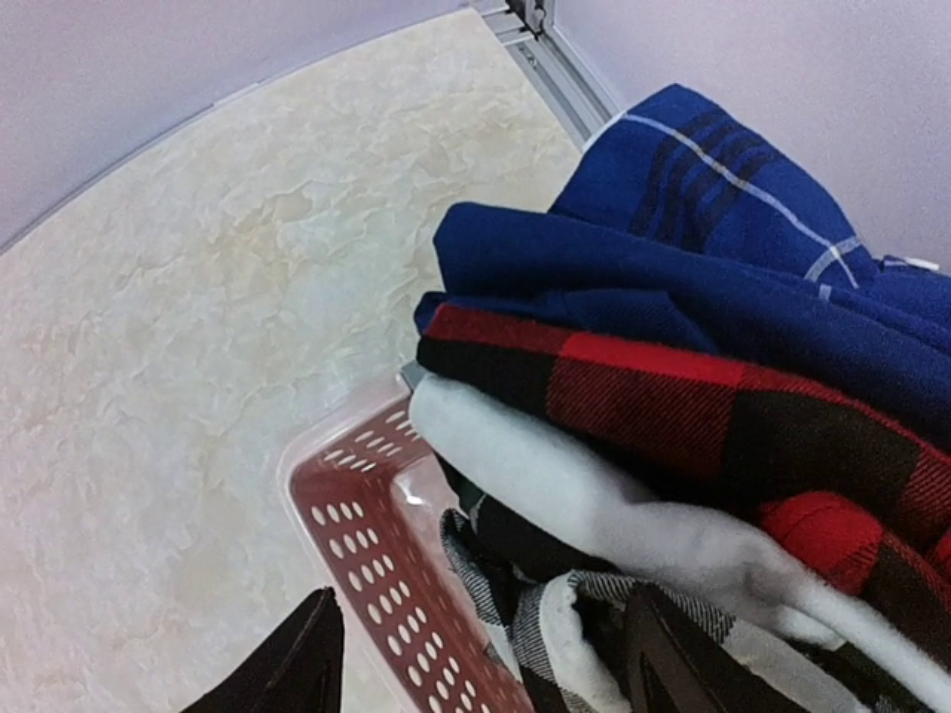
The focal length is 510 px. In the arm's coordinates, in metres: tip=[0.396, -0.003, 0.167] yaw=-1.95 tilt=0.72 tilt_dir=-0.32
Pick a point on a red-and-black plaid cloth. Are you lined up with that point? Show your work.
Red-and-black plaid cloth: pixel (669, 401)
Going straight down, the gripper lands at: (490, 587)
Error right in the image ~ 0.038 m
Error up in the image ~ 0.042 m
Image right, in the arm's axes = (cos(yaw), sin(yaw)) = (cos(-1.95), sin(-1.95)) = (-0.370, -0.929)
Image up, in the arm's axes = (-sin(yaw), cos(yaw)) = (0.929, -0.370)
Move = error right * image right + error up * image up = 0.038 * (-0.370, -0.929) + 0.042 * (0.929, -0.370) = (0.025, -0.051) m
Target = tip + move = (0.396, -0.003) + (0.025, -0.051) = (0.421, -0.054) m
Distance to move = sqrt(0.025**2 + (-0.051)**2) = 0.057 m
Lined up (within 0.02 m)? 0.057 >= 0.02, so no
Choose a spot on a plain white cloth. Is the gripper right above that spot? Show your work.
Plain white cloth: pixel (550, 476)
Going straight down, the gripper lands at: (490, 587)
Error right in the image ~ 0.015 m
Error up in the image ~ 0.030 m
Image right, in the arm's axes = (cos(yaw), sin(yaw)) = (cos(-1.95), sin(-1.95)) = (-0.370, -0.929)
Image up, in the arm's axes = (-sin(yaw), cos(yaw)) = (0.929, -0.370)
Move = error right * image right + error up * image up = 0.015 * (-0.370, -0.929) + 0.030 * (0.929, -0.370) = (0.022, -0.025) m
Target = tip + move = (0.396, -0.003) + (0.022, -0.025) = (0.418, -0.028) m
Distance to move = sqrt(0.022**2 + (-0.025)**2) = 0.033 m
Lined up (within 0.02 m)? 0.033 >= 0.02, so no
